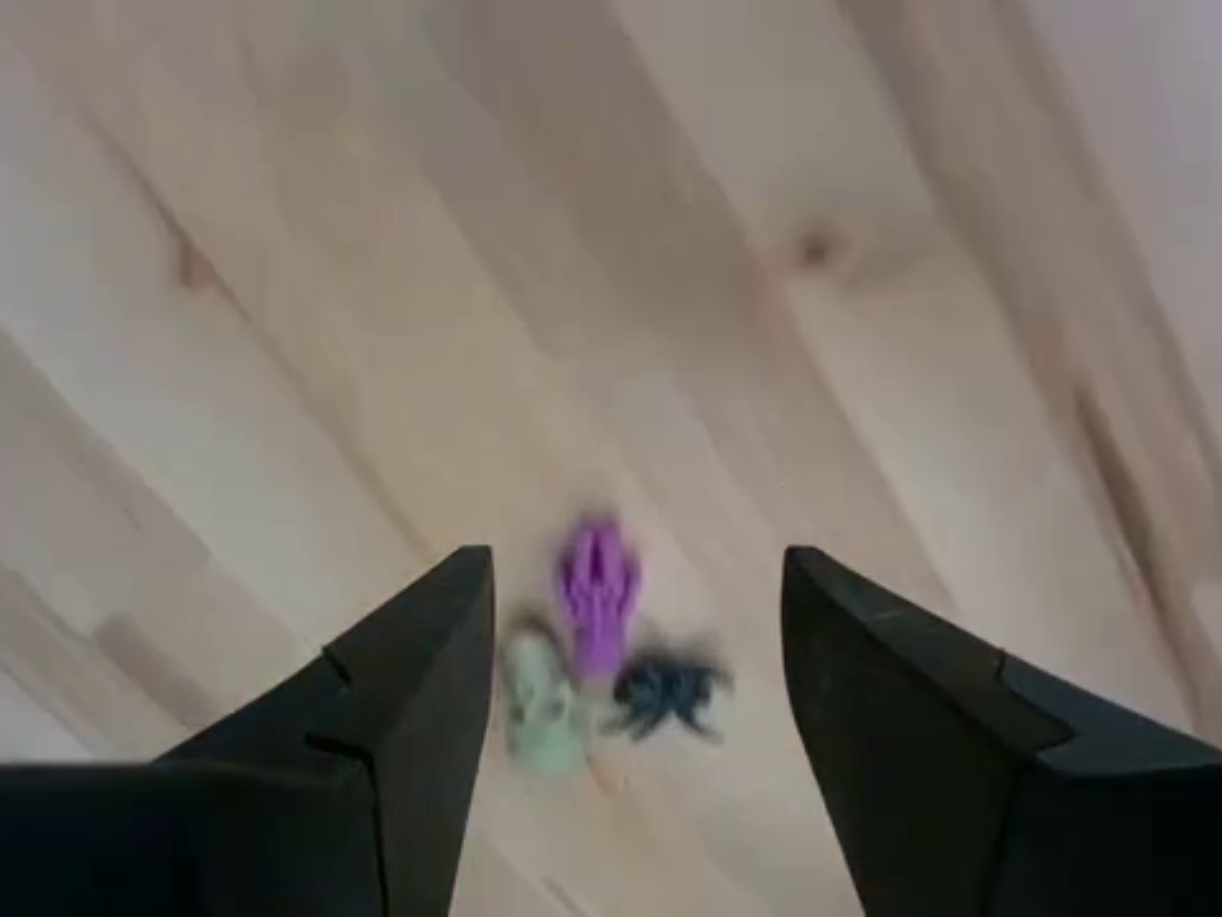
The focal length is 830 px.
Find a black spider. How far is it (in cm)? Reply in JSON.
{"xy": [668, 683], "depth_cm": 19.1}
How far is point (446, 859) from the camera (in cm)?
8.2
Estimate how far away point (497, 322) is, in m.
0.161
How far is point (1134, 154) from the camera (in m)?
0.142
